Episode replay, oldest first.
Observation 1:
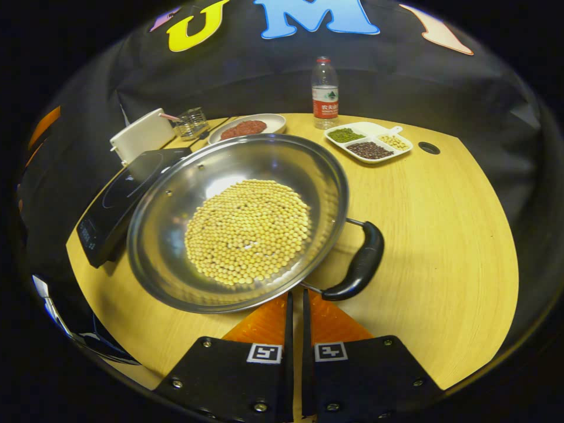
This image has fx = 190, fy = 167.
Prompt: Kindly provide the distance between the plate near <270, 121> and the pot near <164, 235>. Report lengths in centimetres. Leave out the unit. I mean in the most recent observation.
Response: 42.8

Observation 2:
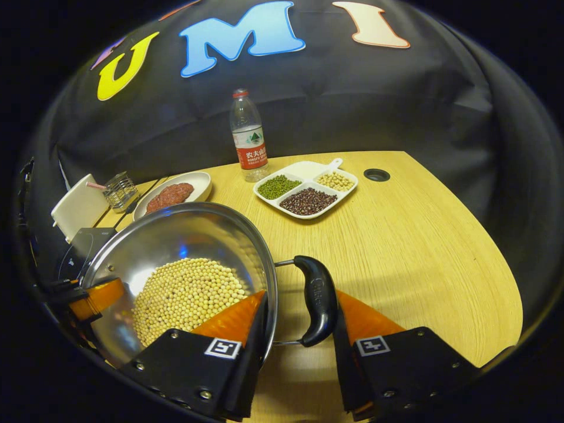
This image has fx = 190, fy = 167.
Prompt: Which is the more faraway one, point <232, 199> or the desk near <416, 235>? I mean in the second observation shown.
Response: point <232, 199>

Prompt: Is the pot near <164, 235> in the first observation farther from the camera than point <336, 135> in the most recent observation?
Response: no

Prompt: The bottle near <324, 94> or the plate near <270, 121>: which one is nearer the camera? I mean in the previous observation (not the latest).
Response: bottle

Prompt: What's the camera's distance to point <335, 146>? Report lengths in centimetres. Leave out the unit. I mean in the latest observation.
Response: 43.6

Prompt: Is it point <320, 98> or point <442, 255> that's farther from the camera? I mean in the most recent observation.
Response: point <320, 98>

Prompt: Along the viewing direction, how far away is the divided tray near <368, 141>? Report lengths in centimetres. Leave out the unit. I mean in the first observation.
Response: 32.6

